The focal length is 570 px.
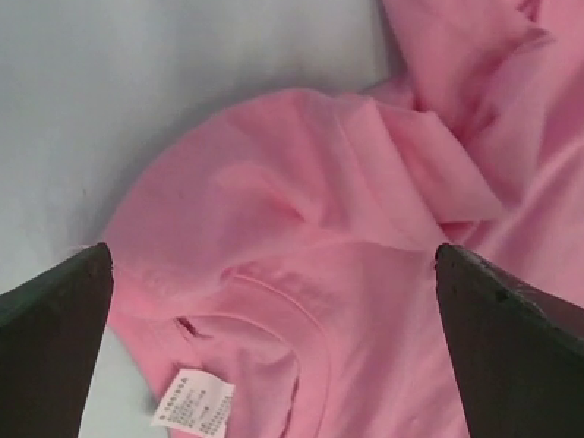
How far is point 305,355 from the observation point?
10.67 inches

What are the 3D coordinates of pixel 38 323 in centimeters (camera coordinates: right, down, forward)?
(-4.6, 1.9, 10.4)

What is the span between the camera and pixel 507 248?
1.037 ft

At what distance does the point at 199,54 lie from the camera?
21.3 centimetres

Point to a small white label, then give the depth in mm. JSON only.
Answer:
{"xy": [191, 405], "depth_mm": 258}

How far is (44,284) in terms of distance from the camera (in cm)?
11.2

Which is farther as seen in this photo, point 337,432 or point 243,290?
point 337,432

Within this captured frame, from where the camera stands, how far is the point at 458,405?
1.111ft

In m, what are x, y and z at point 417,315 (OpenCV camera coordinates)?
(0.065, 0.049, 0.298)

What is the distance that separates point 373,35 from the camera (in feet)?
0.793

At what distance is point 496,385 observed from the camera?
11.1 cm

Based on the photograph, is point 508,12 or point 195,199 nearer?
point 195,199

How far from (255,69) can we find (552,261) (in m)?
0.219

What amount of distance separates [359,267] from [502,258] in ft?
0.308

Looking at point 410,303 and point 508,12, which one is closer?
point 508,12

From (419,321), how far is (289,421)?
8.3 centimetres

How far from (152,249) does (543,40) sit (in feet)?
0.592

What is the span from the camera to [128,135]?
0.693ft
